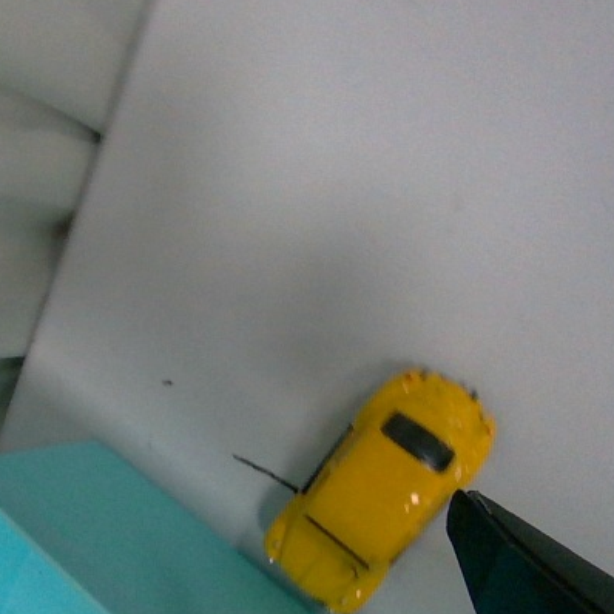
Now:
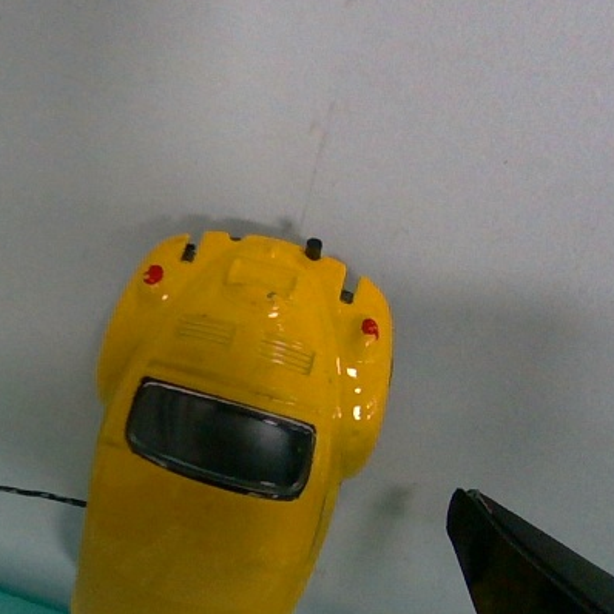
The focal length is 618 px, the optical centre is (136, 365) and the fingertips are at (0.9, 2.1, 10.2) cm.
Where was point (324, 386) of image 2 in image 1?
[464, 443]
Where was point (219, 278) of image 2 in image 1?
[435, 389]
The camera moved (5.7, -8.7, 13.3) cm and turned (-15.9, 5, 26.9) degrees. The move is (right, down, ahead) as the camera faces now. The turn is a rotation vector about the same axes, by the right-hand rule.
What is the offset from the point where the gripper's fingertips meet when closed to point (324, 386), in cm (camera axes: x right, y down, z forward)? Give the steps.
Match in image 1: (464, 443)
Lens distortion: small
With the camera's turn undone = (464, 443) rotated by (15.9, -5, -26.9) degrees = (370, 132)
Shift in y = 132 - 386 = -254 px
Pixels from centre = 132 - 365 = -233 px
Depth = (focal length * move down - pixels from centre * move ahead) / shift = (618 * (-8.7) - (-233) * 13.3) / (-254) = (-5376.6 - (-3098.9)) / (-254) = -2277.7 / (-254) = 9.0 cm
Right of the camera = (x - centre x) * depth / focal length = (324 - 136) * 9.0 / 618 = 2.7 cm
Down from the camera = (y - centre y) * depth / focal length = (386 - 365) * 9.0 / 618 = 0.3 cm
From the fingertips = (right, down, depth) - fingertips = (2.7, 0.3, 9.0) - (0.9, 2.1, 10.2) = (1.8, -1.8, -1.2) cm
Is that point where the fingertips would close? no
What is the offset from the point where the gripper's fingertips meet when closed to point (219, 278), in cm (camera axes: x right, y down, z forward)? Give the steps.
Match in image 1: (435, 389)
Lens distortion: small
With the camera's turn undone = (435, 389) rotated by (15.9, -5, -26.9) degrees = (326, 92)
Shift in y = 92 - 278 = -186 px
Pixels from centre = 92 - 365 = -273 px
Depth = (focal length * move down - pixels from centre * move ahead) / shift = (618 * (-8.7) - (-273) * 13.3) / (-186) = (-5376.6 - (-3630.9)) / (-186) = -1745.7 / (-186) = 9.4 cm
Right of the camera = (x - centre x) * depth / focal length = (219 - 136) * 9.4 / 618 = 1.3 cm
Down from the camera = (y - centre y) * depth / focal length = (278 - 365) * 9.4 / 618 = -1.3 cm
From the fingertips = (right, down, depth) - fingertips = (1.3, -1.3, 9.4) - (0.9, 2.1, 10.2) = (0.4, -3.4, -0.8) cm
Is that point where the fingertips would close? no
